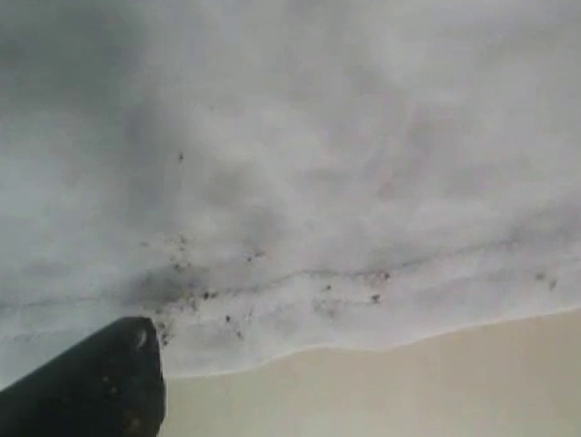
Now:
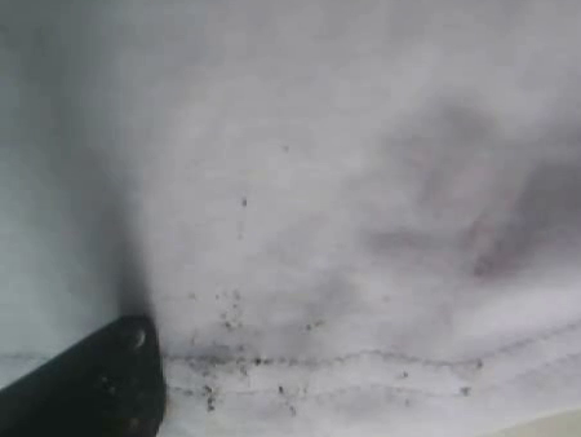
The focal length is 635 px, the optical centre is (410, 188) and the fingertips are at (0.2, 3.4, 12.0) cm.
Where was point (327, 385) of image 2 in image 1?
[268, 307]
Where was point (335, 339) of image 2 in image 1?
[271, 265]
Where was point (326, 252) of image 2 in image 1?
[255, 193]
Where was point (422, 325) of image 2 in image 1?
[339, 244]
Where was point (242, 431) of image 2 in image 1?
[193, 361]
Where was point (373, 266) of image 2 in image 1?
[295, 200]
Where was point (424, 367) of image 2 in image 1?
[343, 279]
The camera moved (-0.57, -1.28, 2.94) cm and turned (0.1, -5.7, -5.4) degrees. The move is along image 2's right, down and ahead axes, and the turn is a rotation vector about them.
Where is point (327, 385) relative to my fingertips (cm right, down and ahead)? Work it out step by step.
Same point in image 1: (268, 307)
Lens distortion: small
With the camera's turn undone = (268, 307) rotated by (-0.1, 5.7, 5.4) degrees = (323, 295)
Shift in y = 295 − 385 = -90 px
Pixels from centre = 295 − 188 = 107 px
Depth = (focal length × move down − pixels from centre × move ahead) ÷ shift = (635 × (-1.28) − 107 × 2.94) ÷ (-90) = (-812.8 − 314.58) ÷ (-90) = -1127.38 ÷ (-90) = 12.5 cm
Right of the camera = (x − centre x) × depth ÷ focal length = (327 − 410) × 12.5 ÷ 635 = -1.6 cm
Down from the camera = (y − centre y) × depth ÷ focal length = (385 − 188) × 12.5 ÷ 635 = 3.9 cm
From the fingertips = (right, down, depth) − fingertips = (-1.6, 3.9, 12.5) − (0.2, 3.4, 12.0) = (-1.8, 0.5, 0.5) cm
Would closing now pinch that exact spot? yes
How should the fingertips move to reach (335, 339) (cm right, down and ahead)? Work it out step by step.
Same point in image 1: (271, 265)
Lens distortion: small
With the camera's turn undone = (271, 265) rotated by (-0.1, 5.7, 5.4) degrees = (329, 255)
Shift in y = 255 − 339 = -84 px
Pixels from centre = 255 − 188 = 67 px
Depth = (focal length × move down − pixels from centre × move ahead) ÷ shift = (635 × (-1.28) − 67 × 2.94) ÷ (-84) = (-812.8 − 196.98) ÷ (-84) = -1009.78 ÷ (-84) = 12.0 cm
Right of the camera = (x − centre x) × depth ÷ focal length = (335 − 410) × 12.0 ÷ 635 = -1.4 cm
Down from the camera = (y − centre y) × depth ÷ focal length = (339 − 188) × 12.0 ÷ 635 = 2.9 cm
From the fingertips = (right, down, depth) − fingertips = (-1.4, 2.9, 12.0) − (0.2, 3.4, 12.0) = (-1.6, -0.5, 0.0) cm
Would closing now pinch that exact spot? yes
